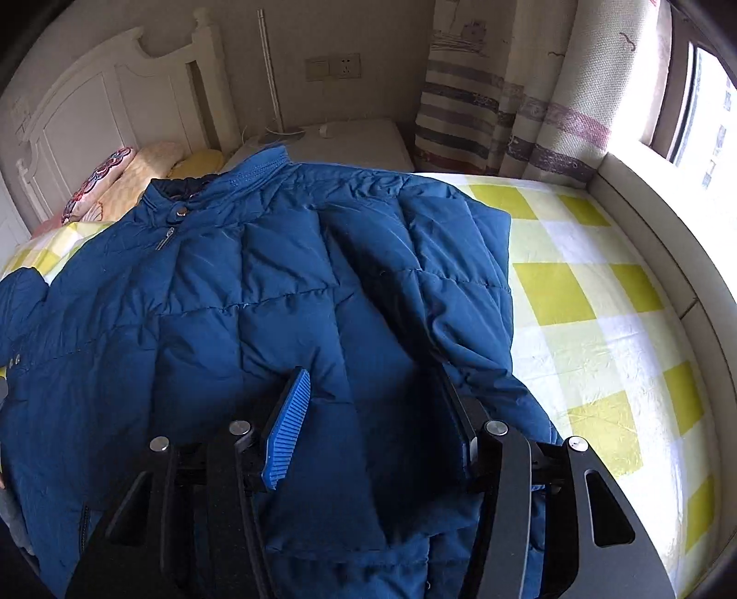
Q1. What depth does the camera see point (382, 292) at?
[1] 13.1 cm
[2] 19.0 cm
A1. [1] 13.1 cm

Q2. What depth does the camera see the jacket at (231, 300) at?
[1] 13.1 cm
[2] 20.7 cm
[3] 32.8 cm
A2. [1] 13.1 cm

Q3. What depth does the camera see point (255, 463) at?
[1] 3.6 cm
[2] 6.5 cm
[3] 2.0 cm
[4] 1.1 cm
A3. [2] 6.5 cm

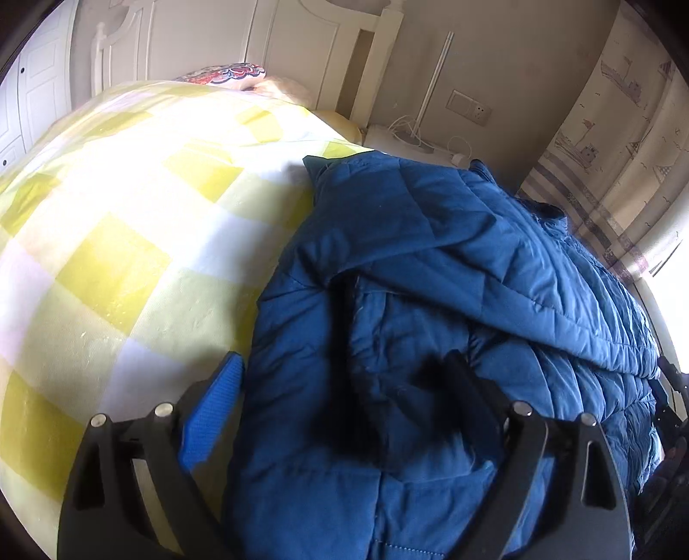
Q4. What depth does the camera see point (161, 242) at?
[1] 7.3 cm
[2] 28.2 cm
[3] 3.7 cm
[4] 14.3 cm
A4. [4] 14.3 cm

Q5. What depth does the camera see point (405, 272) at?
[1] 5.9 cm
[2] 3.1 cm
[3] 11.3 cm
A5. [3] 11.3 cm

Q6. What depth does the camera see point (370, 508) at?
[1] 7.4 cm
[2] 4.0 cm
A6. [1] 7.4 cm

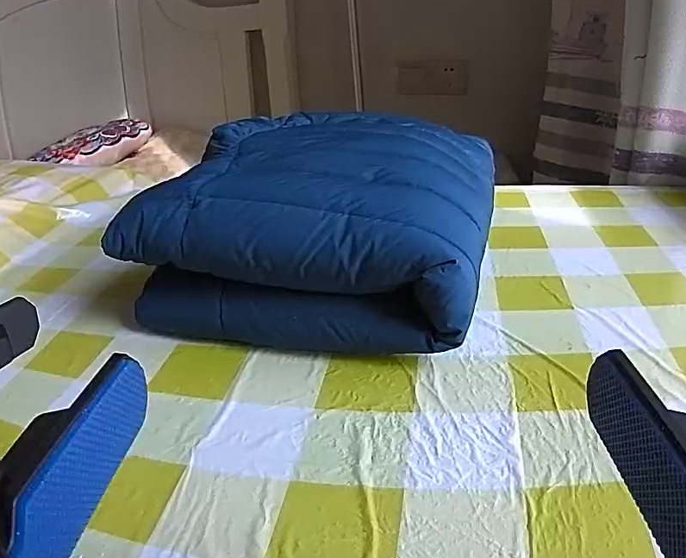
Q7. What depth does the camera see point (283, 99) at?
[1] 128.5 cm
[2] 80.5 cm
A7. [1] 128.5 cm

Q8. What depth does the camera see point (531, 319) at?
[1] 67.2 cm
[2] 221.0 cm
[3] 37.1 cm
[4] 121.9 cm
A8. [3] 37.1 cm

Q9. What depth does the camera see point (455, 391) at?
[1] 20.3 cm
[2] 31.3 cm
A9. [2] 31.3 cm

